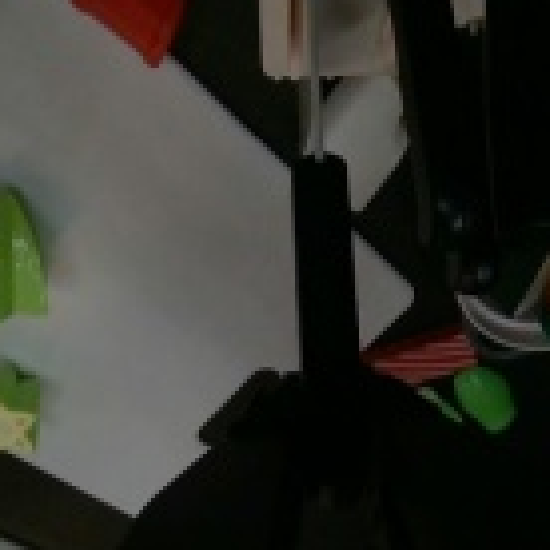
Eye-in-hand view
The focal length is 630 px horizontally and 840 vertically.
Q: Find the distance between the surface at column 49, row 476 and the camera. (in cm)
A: 47.3 cm
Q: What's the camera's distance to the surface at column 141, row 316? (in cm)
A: 38.1 cm
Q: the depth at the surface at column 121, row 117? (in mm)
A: 309 mm
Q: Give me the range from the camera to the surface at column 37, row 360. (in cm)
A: 39.9 cm
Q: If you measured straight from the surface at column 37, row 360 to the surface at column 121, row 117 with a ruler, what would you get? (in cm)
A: 15.3 cm
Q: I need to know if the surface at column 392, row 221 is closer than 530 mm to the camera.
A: Yes
